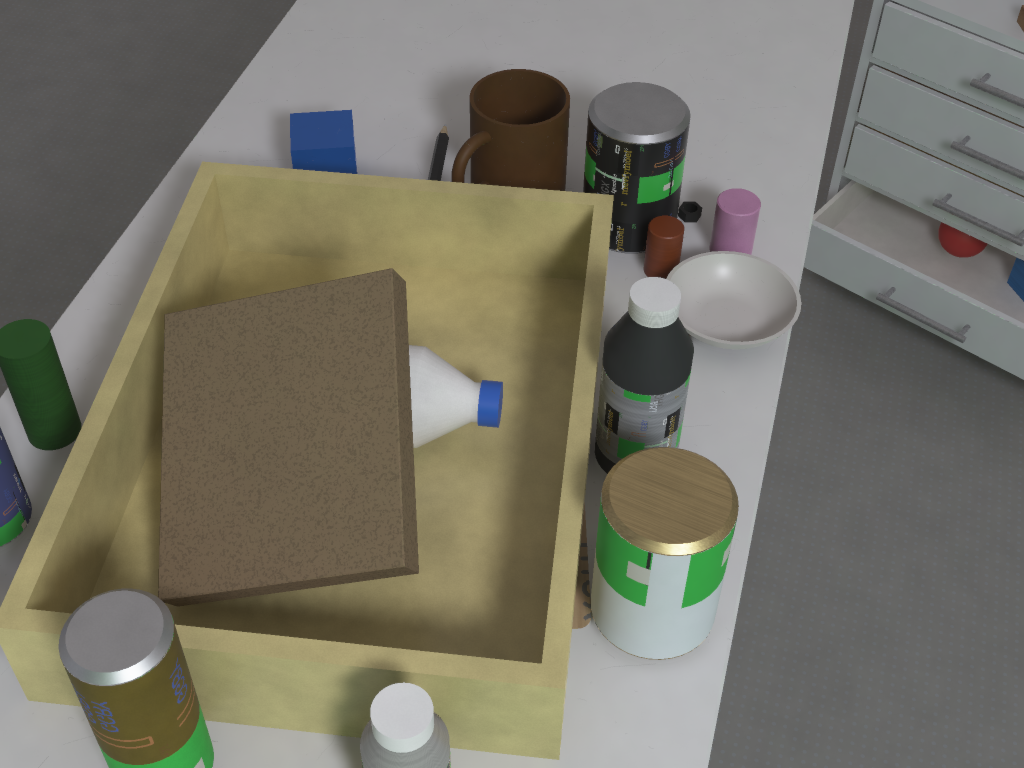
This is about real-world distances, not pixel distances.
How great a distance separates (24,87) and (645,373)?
224.9 centimetres

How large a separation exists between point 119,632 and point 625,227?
513 mm

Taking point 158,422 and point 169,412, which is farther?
point 158,422

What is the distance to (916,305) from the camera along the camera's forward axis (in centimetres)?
202.6

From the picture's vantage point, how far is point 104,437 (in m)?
0.785

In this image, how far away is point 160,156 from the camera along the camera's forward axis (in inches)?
99.24

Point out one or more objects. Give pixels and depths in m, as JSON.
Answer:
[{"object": "can", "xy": [135, 682], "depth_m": 0.608}, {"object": "box", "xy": [287, 442], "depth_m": 0.769}]

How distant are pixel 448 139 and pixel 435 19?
0.196 m

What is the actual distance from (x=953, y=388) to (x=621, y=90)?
1339 millimetres

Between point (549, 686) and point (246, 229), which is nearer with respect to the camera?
point (549, 686)

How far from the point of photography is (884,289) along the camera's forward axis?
6.727 ft

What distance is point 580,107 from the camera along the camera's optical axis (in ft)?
3.745

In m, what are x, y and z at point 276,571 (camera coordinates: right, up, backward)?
(-0.133, -0.106, -0.745)

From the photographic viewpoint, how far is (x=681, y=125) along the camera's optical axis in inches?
37.07

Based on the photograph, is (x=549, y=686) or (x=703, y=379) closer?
(x=549, y=686)

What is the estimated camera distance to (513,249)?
0.970m

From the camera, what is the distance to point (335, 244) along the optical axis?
0.987 meters

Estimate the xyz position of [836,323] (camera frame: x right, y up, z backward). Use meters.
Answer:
(0.548, 0.102, -2.228)
